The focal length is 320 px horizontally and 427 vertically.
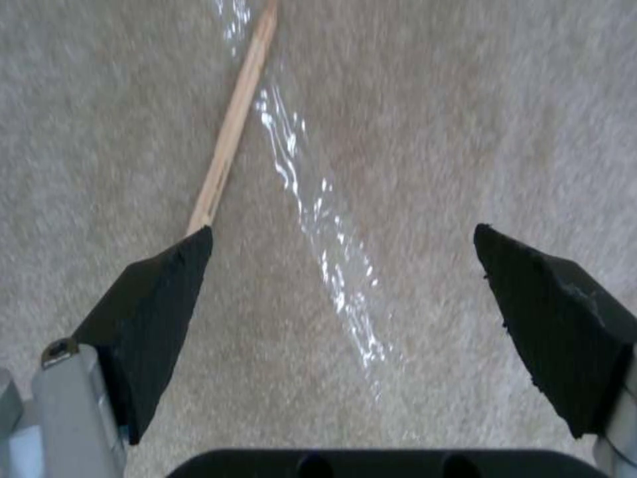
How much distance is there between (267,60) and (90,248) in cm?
17.8

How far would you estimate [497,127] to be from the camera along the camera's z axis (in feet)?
1.004

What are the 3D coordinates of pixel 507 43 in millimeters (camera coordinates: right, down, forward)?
(178, -139, 305)

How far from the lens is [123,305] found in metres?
0.082

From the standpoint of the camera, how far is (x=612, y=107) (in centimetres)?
33.1

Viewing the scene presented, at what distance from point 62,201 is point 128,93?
0.260ft

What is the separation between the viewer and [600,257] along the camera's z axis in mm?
335

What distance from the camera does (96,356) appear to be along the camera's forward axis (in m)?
0.071

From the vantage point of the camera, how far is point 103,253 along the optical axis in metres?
0.252

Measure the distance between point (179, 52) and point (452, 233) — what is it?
10.30 inches

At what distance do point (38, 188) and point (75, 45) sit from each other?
8.6cm

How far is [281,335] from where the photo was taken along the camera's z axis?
0.918 ft

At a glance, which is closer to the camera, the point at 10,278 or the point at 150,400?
the point at 150,400

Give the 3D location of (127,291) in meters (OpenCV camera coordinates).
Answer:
(-0.051, 0.010, 0.086)

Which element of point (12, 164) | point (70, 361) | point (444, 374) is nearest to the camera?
point (70, 361)

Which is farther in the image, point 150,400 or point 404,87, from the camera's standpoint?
point 404,87

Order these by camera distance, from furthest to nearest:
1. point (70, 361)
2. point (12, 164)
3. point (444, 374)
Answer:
point (444, 374) → point (12, 164) → point (70, 361)

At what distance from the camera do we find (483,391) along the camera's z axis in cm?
31.4

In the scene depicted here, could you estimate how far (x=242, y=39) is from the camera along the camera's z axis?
0.259 m

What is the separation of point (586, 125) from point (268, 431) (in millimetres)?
381

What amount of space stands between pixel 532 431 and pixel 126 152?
42.3 centimetres

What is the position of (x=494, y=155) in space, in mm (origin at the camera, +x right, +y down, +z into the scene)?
(165, -60, 307)
